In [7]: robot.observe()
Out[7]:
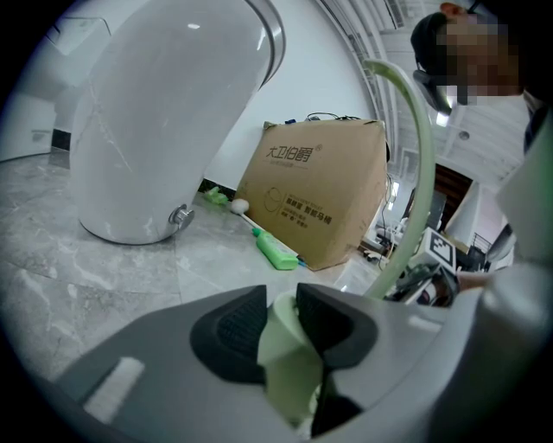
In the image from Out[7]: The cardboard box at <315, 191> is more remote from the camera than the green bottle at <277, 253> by 13.7 cm.
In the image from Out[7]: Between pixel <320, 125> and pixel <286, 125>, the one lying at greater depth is pixel <286, 125>.
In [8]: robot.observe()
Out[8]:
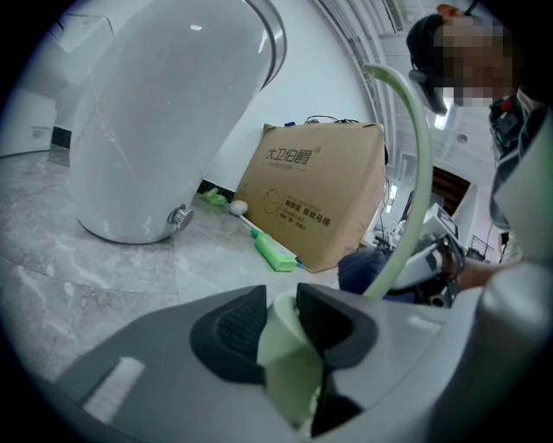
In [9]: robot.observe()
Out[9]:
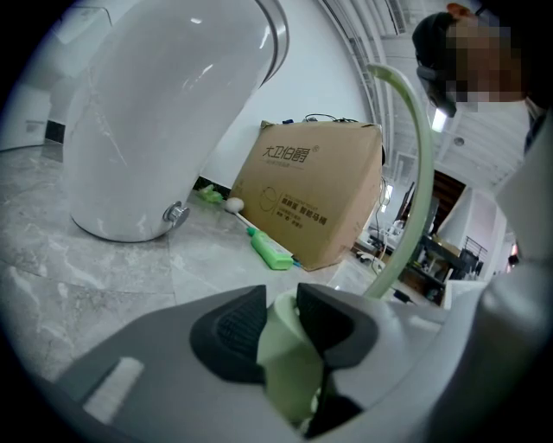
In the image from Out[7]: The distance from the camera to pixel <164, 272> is 16.2 cm.
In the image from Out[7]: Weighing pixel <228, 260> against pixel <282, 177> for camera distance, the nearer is pixel <228, 260>.
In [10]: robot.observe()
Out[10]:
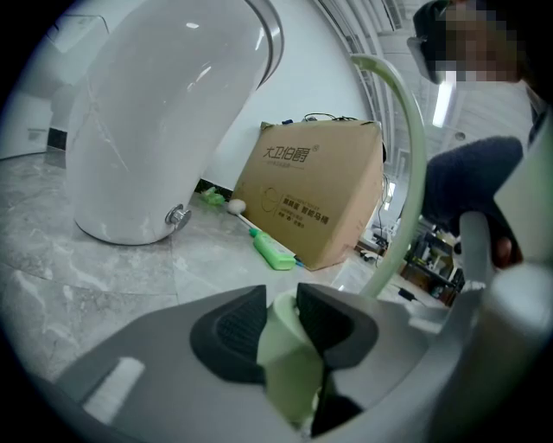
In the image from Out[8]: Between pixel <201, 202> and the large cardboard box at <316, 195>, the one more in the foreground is the large cardboard box at <316, 195>.
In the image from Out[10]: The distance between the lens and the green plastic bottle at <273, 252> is 37.6 cm.
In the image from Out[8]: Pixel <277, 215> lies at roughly 62.0 cm from the camera.
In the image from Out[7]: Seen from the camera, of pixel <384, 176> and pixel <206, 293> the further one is pixel <384, 176>.
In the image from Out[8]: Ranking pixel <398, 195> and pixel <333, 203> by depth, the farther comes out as pixel <398, 195>.
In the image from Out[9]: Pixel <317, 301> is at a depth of 7.4 cm.
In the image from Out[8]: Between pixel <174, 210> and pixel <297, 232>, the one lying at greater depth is pixel <297, 232>.
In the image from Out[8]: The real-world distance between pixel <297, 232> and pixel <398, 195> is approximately 459.6 cm.
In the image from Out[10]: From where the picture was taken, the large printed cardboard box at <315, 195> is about 50.3 cm away.
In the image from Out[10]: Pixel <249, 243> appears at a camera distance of 45.0 cm.
